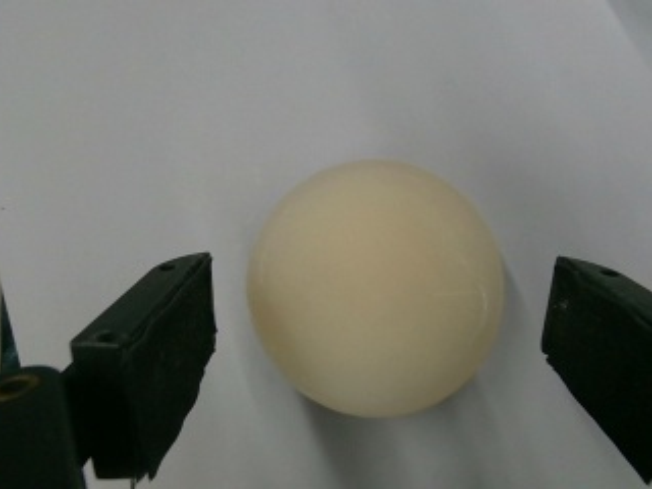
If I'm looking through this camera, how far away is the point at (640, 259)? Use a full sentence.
Looking through the camera, the point at (640, 259) is about 137 millimetres away.

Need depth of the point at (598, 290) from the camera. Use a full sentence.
The picture puts the point at (598, 290) at a depth of 76 millimetres.

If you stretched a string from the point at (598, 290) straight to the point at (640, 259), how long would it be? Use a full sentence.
distance from the point at (598, 290) to the point at (640, 259) is roughly 81 millimetres

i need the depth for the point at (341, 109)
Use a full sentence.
The camera is separated from the point at (341, 109) by 155 millimetres.

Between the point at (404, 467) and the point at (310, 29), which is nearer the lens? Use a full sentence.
Of the point at (310, 29) and the point at (404, 467), the lower depth value goes to the point at (404, 467).

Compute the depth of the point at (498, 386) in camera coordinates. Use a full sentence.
The point at (498, 386) has a depth from the camera of 133 millimetres.

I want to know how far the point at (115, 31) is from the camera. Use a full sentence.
The camera sees the point at (115, 31) at a depth of 168 millimetres.

